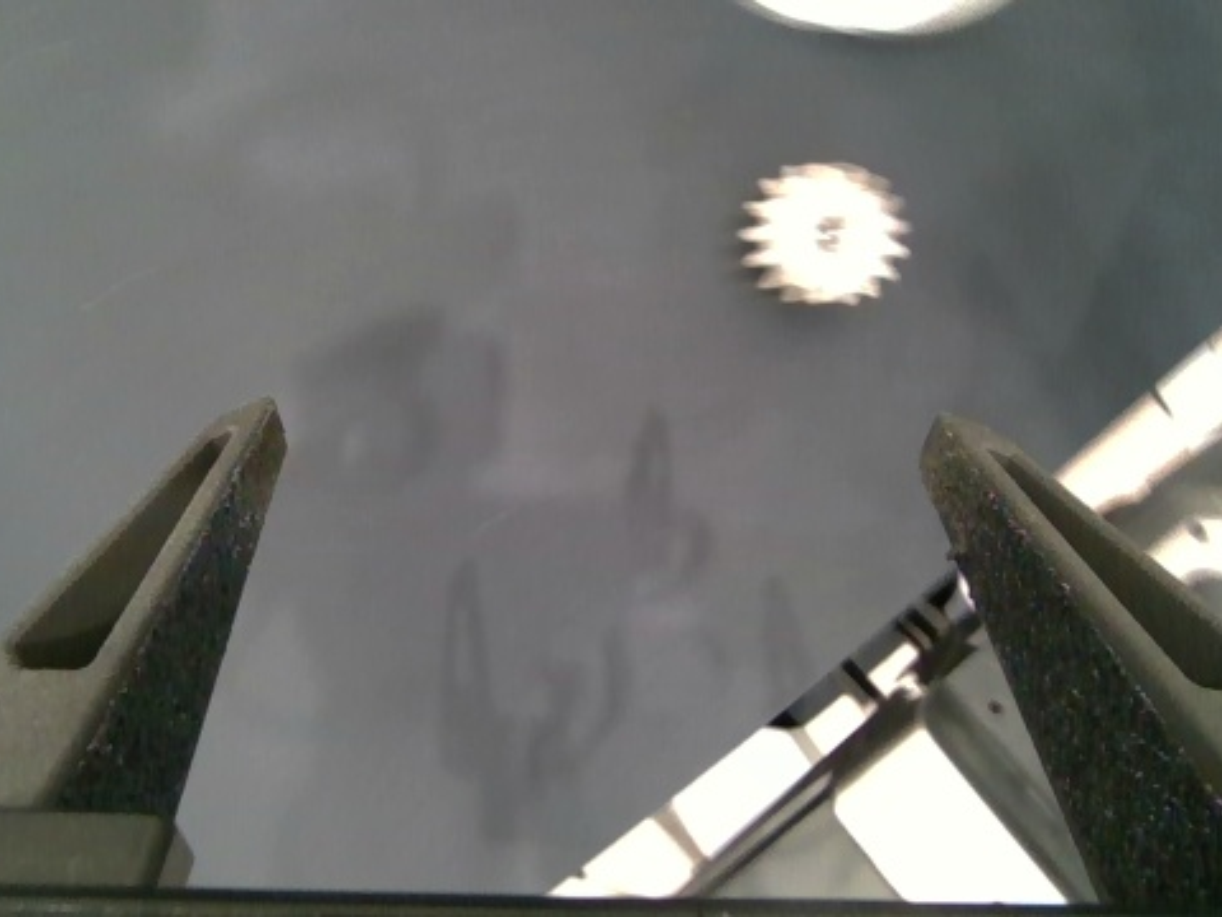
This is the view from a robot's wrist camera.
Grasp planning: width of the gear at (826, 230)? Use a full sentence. The true width of the gear at (826, 230) is 1.9 inches.
